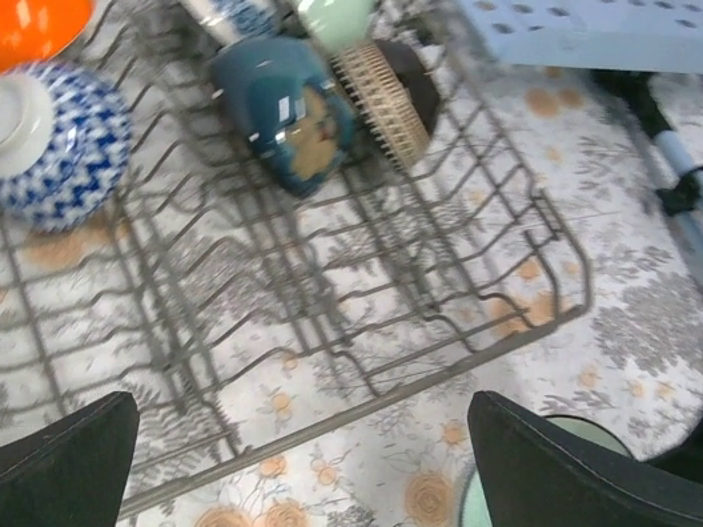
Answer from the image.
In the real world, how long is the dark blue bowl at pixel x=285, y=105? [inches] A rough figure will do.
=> In the real world, the longest dimension of the dark blue bowl at pixel x=285, y=105 is about 4 in.
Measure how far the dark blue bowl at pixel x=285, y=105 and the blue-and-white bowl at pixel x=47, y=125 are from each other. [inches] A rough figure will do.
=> The vector from the dark blue bowl at pixel x=285, y=105 to the blue-and-white bowl at pixel x=47, y=125 has a length of 6 in.
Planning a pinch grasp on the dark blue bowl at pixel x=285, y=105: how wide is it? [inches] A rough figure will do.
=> In reality, the dark blue bowl at pixel x=285, y=105 is 3 in wide.
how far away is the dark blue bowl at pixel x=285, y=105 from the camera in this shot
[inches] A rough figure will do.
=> In this image, the depth of the dark blue bowl at pixel x=285, y=105 is roughly 15 in.
